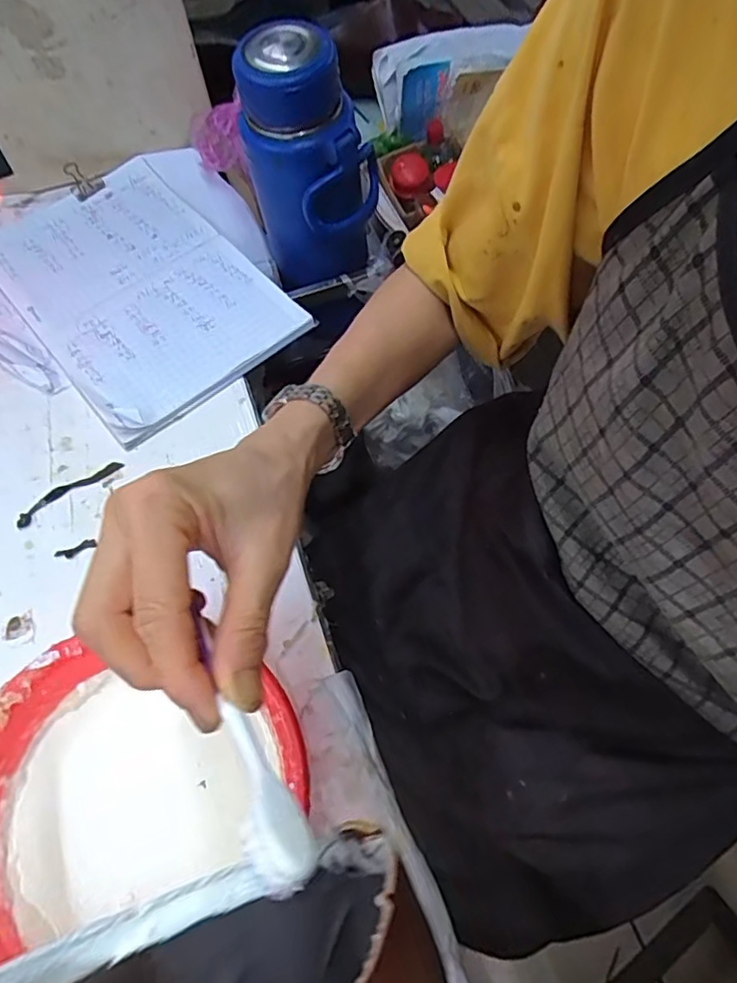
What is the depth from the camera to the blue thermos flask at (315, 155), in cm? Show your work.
Edge pixels: (271, 22), (341, 276)
Physical size parallel to the image plane ≈ 23.8 cm
Size in pixels = √((341 − 271)² + (276 − 22)²) = 263 px
Focal length ≈ 590 px
Distance = focal length × physical size ÷ size in pixels = 590 × 23.8 ÷ 263 = 53.4 cm
